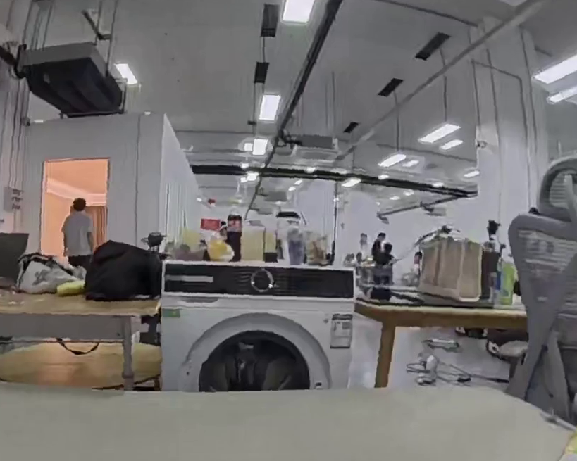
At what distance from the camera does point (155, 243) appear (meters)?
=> 2.42 metres.
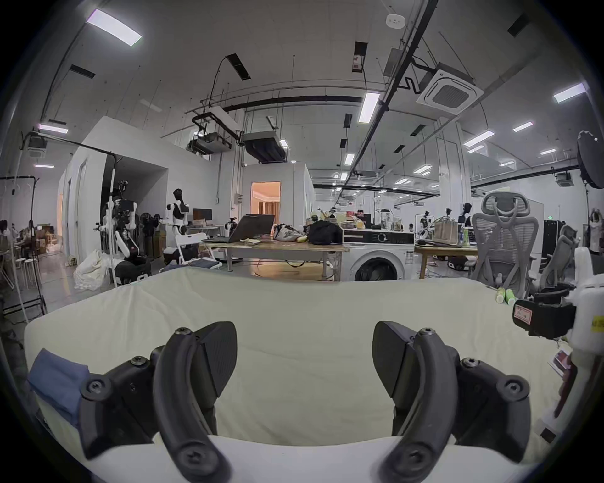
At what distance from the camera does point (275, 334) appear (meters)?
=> 0.44 metres.
